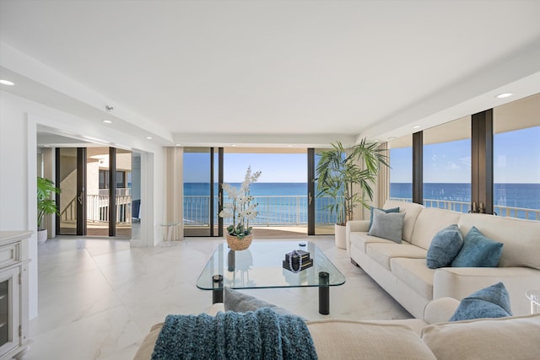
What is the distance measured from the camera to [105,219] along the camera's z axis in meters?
7.10

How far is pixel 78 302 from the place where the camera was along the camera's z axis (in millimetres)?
2752

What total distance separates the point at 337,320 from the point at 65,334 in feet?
8.80

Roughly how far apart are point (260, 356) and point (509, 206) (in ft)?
12.7

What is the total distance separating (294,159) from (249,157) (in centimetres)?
252

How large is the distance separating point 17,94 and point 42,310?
7.15 feet

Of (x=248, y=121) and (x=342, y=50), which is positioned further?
(x=248, y=121)

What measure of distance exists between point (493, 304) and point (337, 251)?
380cm

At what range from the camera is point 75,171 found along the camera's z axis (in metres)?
6.02

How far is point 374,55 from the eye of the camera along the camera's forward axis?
6.69 feet

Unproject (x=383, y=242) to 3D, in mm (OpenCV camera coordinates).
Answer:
(1561, 859, 3389)

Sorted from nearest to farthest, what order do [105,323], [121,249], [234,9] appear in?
1. [234,9]
2. [105,323]
3. [121,249]

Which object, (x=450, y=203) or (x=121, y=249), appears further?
(x=121, y=249)

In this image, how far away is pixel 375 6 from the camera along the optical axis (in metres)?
1.47

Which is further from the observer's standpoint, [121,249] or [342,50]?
[121,249]

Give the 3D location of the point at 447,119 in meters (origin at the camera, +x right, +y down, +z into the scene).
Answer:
(2.43, -0.83, 3.36)

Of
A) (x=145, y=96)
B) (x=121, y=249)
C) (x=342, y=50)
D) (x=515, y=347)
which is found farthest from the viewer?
(x=121, y=249)

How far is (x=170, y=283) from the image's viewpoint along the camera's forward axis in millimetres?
3258

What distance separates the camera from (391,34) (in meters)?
1.75

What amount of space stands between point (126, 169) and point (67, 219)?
181 centimetres

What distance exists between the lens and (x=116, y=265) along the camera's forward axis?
397cm

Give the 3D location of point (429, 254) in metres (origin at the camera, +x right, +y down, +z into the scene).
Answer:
(1.60, 0.75, 2.48)

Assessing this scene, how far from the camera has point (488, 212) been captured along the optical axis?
3129 millimetres
